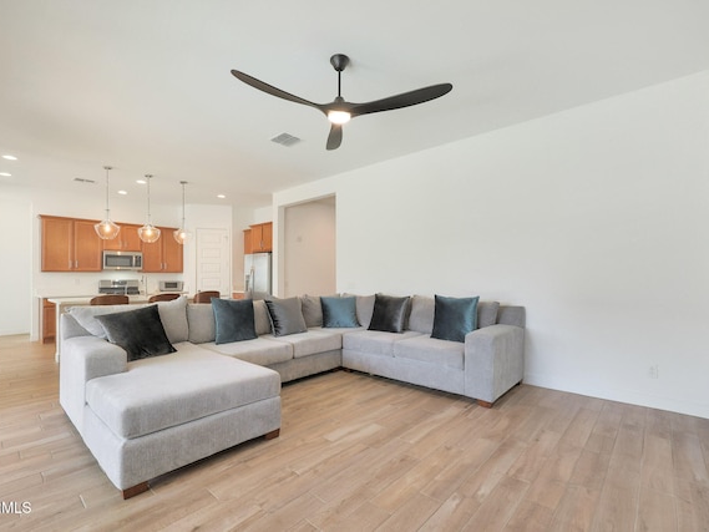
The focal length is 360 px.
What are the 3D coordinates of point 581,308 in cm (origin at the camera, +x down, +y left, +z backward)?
(40, -215, -348)

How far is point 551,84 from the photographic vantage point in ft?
10.0

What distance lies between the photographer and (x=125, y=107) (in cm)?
322

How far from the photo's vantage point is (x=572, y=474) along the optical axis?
6.98 ft

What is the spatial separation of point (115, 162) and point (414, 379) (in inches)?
190

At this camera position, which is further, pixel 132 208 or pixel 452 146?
pixel 132 208

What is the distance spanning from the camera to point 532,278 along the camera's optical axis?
148 inches

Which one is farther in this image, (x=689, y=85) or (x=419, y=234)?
(x=419, y=234)

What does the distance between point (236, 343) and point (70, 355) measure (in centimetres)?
133

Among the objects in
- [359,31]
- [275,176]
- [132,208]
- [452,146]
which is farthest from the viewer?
[132,208]

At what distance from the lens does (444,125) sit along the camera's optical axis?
3852 mm

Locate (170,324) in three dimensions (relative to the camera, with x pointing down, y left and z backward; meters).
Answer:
(0.55, 1.75, -3.31)

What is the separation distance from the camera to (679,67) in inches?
114

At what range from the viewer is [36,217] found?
6.16 metres

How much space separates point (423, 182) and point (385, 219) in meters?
0.75

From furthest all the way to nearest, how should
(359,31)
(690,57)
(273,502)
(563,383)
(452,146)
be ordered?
(452,146), (563,383), (690,57), (359,31), (273,502)

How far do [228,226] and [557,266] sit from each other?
6679mm

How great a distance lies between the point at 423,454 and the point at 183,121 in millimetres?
3664

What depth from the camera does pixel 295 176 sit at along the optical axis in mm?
5711

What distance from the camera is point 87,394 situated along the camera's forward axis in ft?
7.18

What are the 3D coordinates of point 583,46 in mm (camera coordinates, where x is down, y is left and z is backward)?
(-1526, -1590, -2553)

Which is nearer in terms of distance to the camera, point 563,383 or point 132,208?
point 563,383

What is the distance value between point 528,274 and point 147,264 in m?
7.15
